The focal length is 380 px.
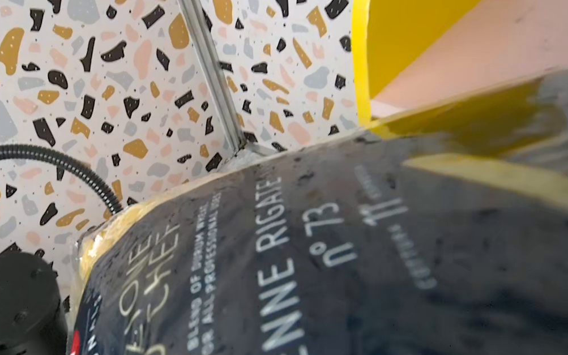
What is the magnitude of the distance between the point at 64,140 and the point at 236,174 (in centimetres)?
70.5

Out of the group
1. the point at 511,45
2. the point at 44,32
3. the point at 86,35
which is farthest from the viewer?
the point at 86,35

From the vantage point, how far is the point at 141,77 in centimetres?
77.5

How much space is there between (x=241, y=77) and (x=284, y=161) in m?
0.794

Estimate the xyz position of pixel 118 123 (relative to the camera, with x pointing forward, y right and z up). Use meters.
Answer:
(0.761, -0.351, 0.110)

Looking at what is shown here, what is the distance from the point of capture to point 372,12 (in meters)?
0.269

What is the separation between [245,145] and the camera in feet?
3.335

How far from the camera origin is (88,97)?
2.282 feet

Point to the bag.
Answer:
[404, 335]

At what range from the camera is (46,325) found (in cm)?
17.9

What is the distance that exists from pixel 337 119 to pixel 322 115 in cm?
3.2

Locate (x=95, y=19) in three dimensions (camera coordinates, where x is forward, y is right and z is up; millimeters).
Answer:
(671, -353, 284)

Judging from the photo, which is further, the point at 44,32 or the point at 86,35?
the point at 86,35

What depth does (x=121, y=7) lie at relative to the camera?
2.310 ft

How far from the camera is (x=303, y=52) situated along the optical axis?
736mm

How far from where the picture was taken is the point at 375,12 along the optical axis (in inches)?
10.68

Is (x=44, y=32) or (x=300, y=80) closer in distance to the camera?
(x=44, y=32)

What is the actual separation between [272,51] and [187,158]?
318 mm
